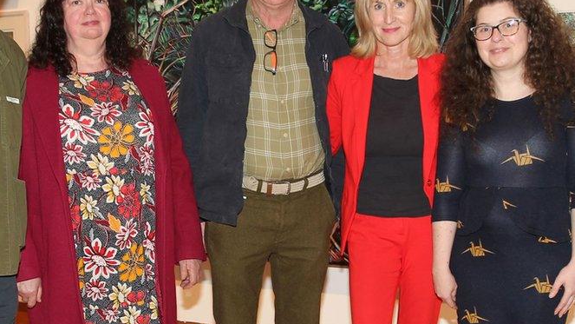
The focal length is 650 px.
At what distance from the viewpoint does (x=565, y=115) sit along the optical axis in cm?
187

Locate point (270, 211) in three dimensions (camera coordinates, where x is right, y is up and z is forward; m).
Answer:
(-0.06, -0.18, 2.43)

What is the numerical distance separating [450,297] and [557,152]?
0.55 meters

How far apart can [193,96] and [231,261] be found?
2.11 ft

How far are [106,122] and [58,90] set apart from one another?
179mm

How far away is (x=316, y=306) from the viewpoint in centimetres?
254

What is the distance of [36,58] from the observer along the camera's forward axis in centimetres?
212

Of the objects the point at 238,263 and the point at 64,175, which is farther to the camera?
the point at 238,263

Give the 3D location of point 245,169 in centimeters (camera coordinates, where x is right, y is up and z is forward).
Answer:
(-16, -3, 246)

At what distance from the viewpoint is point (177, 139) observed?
2.34m

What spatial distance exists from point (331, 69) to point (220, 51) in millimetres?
435

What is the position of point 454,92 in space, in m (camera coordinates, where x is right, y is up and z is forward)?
(0.52, 0.22, 2.00)

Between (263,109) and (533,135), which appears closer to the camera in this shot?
(533,135)

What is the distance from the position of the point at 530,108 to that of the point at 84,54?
1444 millimetres

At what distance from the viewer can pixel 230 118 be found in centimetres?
242

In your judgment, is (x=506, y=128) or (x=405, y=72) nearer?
(x=506, y=128)

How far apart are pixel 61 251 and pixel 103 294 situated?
20 centimetres

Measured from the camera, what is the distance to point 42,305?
2.11 metres

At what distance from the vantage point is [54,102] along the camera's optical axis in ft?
6.70

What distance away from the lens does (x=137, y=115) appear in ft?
7.03

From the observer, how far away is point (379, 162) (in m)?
2.19
